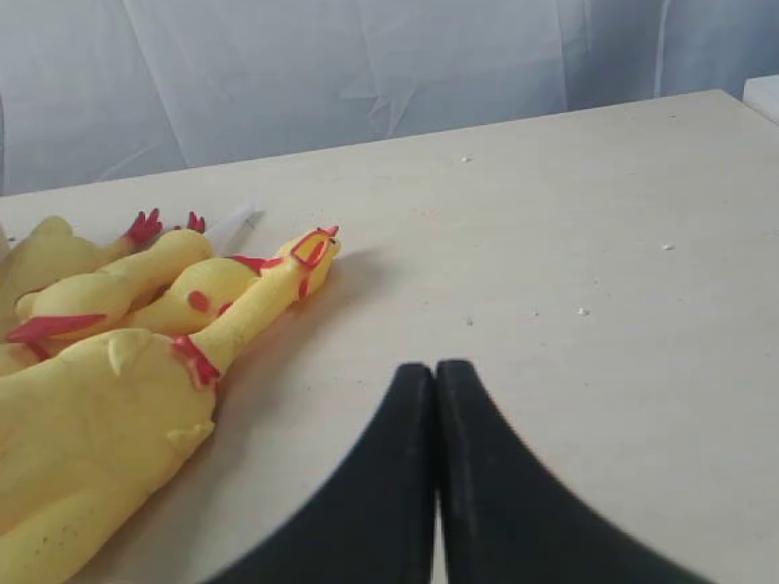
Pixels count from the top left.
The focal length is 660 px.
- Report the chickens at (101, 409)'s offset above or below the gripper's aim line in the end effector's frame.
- 110 mm down.
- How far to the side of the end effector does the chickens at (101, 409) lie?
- 151 mm to the left.
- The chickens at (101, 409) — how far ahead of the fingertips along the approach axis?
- About 162 mm.
